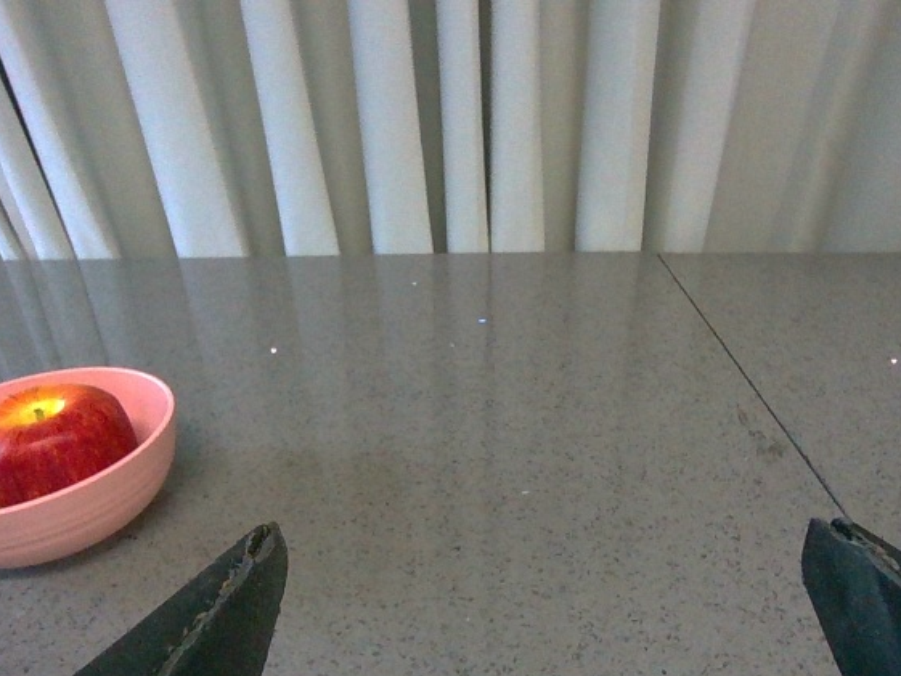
Which way to the apple at pixel (45, 437) from the tool tip, left or right?
=> Left.
In this picture, the bowl at pixel (57, 525) is left of the gripper or right?
=> Left!
Compute the distance along the gripper's forward axis from the finger tips to the apple at pixel (45, 437). I need it in cm.
=> Approx. 18.1 cm.
What's the camera's distance to the bowl at pixel (57, 525) in cm?
=> It's roughly 28.4 cm from the lens.
